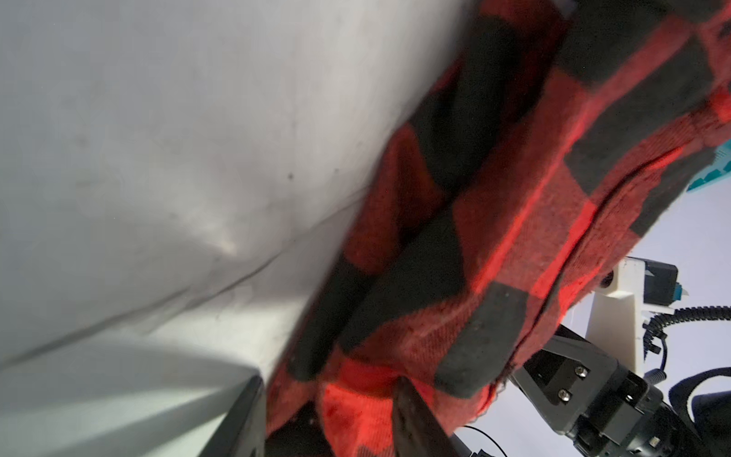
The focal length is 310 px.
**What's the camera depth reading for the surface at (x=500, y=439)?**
759 mm

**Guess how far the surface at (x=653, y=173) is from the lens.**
91 mm

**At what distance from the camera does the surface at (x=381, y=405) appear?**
99 mm

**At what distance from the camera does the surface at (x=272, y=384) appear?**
96 mm

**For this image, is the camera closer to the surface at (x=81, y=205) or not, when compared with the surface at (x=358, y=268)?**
yes

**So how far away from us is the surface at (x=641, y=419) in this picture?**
243 mm

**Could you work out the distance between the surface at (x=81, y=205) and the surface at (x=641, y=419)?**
336 mm

